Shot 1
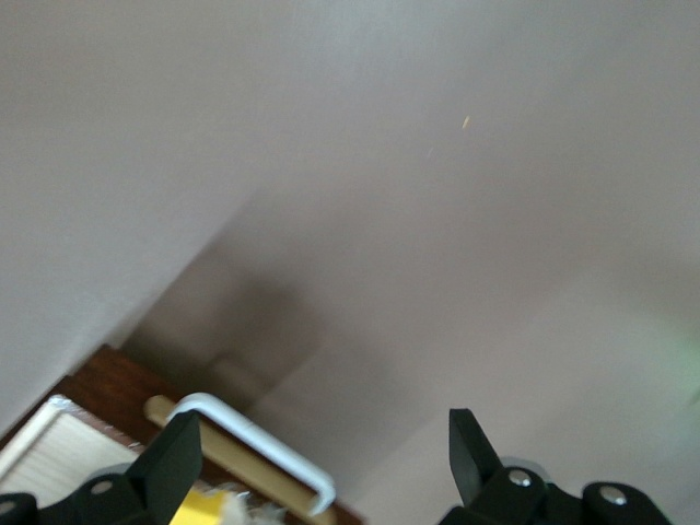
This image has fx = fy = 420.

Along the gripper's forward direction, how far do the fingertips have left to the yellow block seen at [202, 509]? 17.8cm.
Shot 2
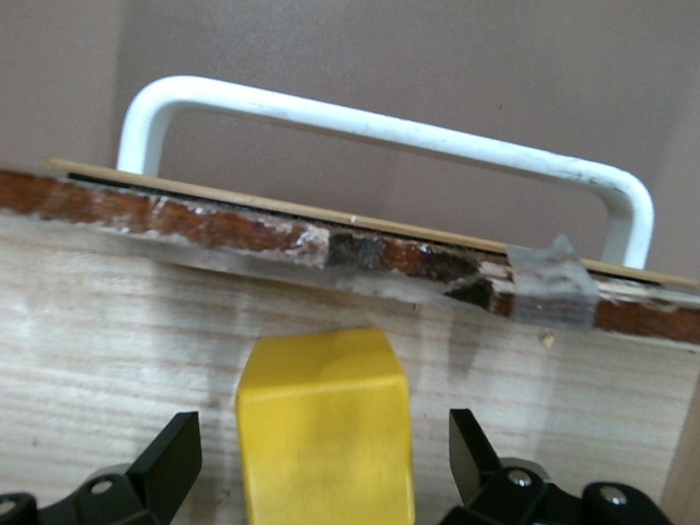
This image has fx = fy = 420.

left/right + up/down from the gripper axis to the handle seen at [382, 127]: Right 1.9cm, then up 10.3cm.
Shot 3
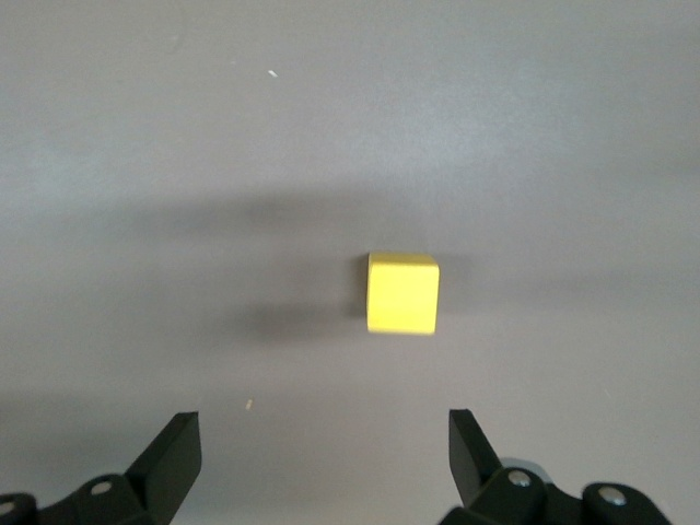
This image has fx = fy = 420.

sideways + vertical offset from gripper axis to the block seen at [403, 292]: Right 4.7cm, then up 2.4cm.
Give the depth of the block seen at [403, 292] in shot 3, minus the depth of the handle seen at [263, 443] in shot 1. -6.4cm.
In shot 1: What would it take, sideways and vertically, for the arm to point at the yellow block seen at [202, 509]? Left 11.6cm, then down 17.2cm.
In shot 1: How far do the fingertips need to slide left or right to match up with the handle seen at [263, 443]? Left 6.4cm.
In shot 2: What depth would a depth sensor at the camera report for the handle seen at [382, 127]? 12.0cm.
